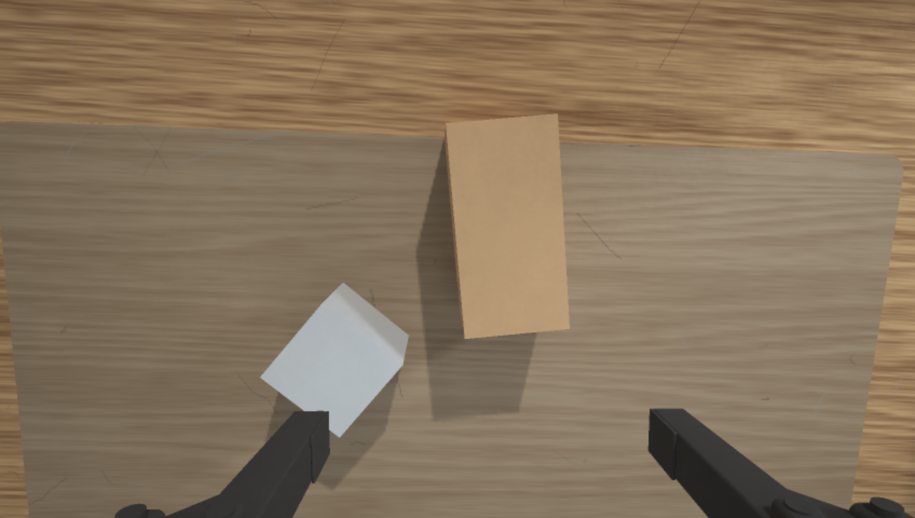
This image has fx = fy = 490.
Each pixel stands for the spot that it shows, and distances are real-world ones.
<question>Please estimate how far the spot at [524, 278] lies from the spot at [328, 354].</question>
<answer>0.076 m</answer>
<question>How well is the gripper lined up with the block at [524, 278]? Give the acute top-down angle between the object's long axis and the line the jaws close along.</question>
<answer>85 deg</answer>
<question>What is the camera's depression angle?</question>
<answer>81 deg</answer>
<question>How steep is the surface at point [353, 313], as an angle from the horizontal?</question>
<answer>90 deg</answer>
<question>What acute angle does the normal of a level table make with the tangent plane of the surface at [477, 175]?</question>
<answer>90 deg</answer>
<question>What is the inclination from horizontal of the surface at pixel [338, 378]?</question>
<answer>0 deg</answer>
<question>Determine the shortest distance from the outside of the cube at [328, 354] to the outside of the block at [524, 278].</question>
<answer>0.025 m</answer>
